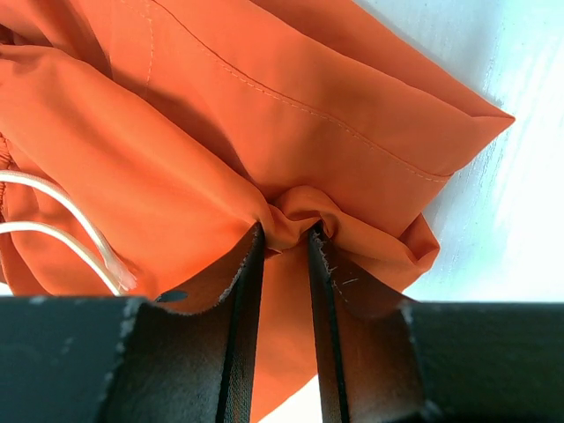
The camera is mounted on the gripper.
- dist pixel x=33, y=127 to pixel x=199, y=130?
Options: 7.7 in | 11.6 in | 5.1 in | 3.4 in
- 3.4 in
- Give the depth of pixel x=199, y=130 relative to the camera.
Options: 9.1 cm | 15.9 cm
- 15.9 cm
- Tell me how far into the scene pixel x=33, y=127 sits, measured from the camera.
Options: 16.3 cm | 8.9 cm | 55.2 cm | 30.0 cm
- 16.3 cm
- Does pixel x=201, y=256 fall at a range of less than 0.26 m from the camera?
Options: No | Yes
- Yes
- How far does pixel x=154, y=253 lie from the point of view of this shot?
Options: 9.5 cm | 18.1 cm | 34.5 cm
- 18.1 cm
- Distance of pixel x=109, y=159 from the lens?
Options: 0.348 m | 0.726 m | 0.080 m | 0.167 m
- 0.167 m
